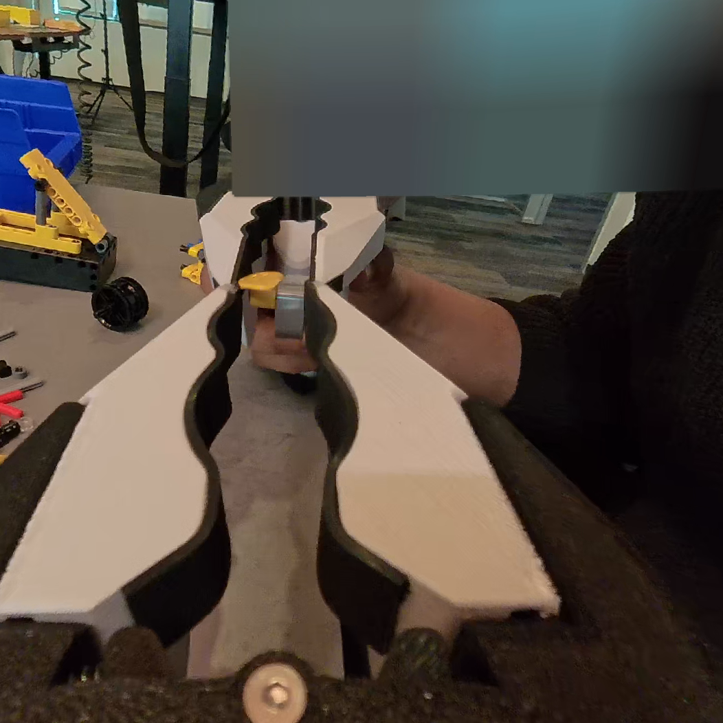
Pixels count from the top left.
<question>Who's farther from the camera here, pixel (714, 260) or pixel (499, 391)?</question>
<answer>pixel (499, 391)</answer>
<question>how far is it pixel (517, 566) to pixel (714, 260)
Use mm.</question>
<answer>233 mm</answer>
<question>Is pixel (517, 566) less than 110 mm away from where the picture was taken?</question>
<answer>yep</answer>
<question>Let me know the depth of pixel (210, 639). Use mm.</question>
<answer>184 mm</answer>
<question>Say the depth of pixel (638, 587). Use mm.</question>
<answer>73 mm</answer>
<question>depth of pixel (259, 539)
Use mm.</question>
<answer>225 mm</answer>
